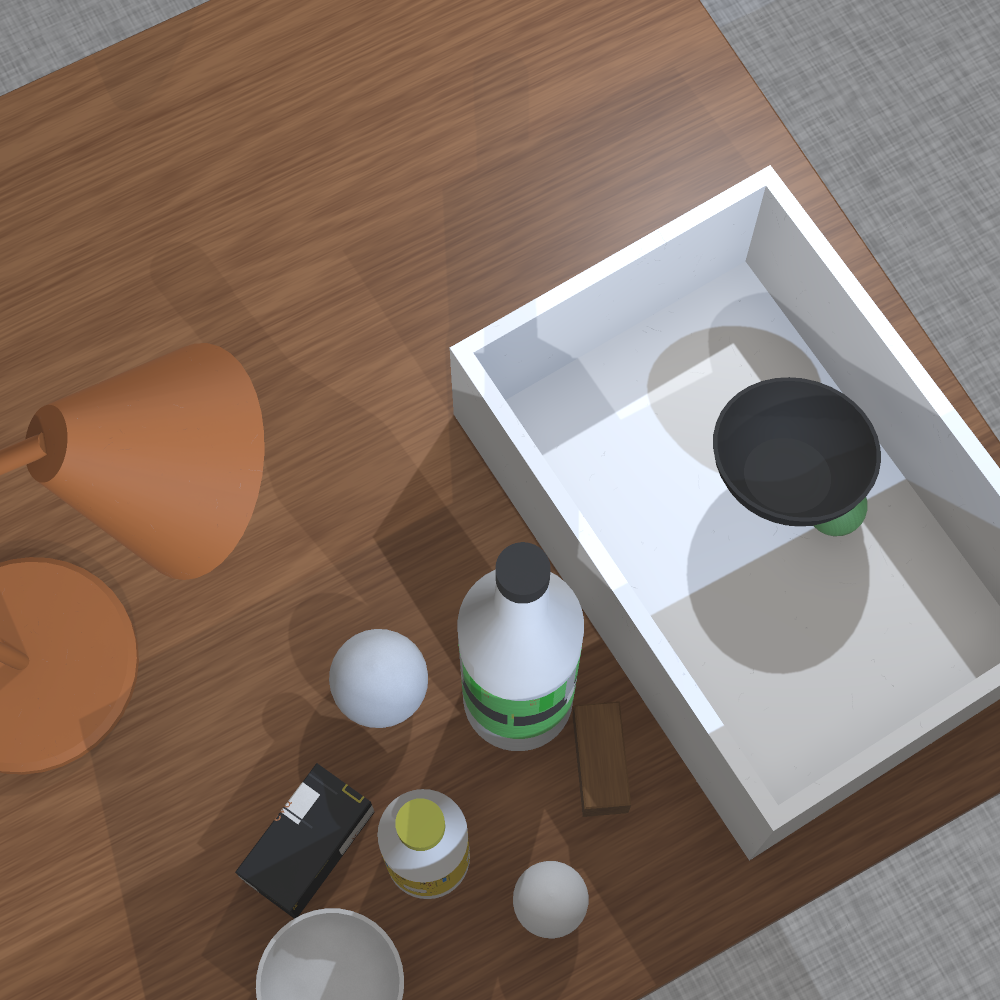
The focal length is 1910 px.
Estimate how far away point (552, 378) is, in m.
1.39
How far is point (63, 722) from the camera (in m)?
1.29
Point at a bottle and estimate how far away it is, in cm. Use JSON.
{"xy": [519, 650], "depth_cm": 110.4}
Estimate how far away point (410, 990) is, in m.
1.25
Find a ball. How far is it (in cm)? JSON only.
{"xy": [378, 678], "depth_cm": 125.4}
